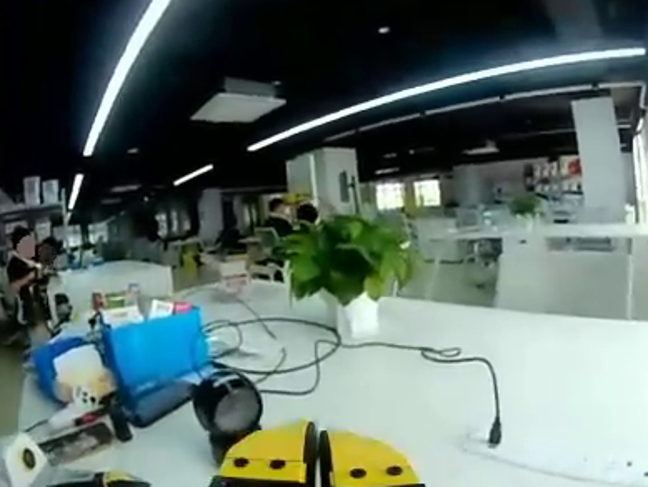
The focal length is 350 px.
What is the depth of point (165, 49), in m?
2.612
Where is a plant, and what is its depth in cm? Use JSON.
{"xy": [348, 256], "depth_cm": 81.8}
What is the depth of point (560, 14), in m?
2.085
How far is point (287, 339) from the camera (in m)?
0.913
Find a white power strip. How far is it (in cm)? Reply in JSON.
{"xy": [558, 461], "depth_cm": 32.1}
